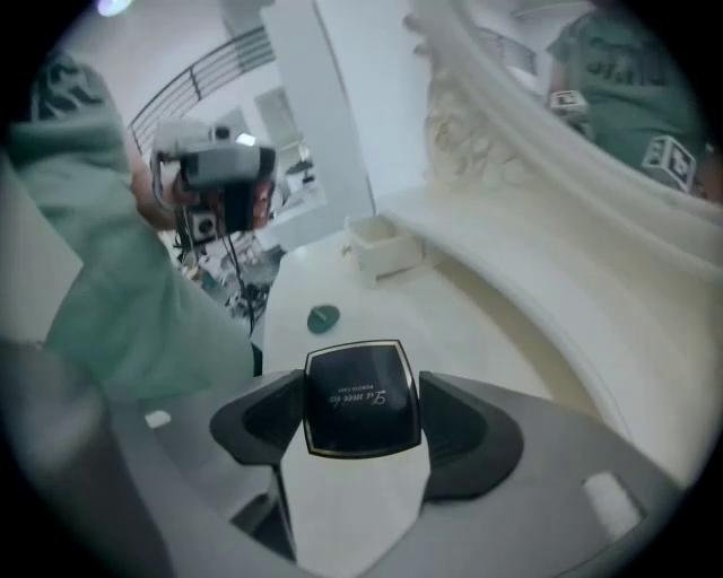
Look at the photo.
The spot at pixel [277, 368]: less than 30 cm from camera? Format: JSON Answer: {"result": true}
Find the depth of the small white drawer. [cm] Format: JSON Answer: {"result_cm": 25}
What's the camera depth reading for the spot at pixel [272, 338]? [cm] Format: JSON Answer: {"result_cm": 25}
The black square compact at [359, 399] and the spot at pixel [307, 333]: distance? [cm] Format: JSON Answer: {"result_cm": 17}
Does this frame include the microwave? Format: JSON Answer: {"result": false}
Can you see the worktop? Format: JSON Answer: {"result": true}
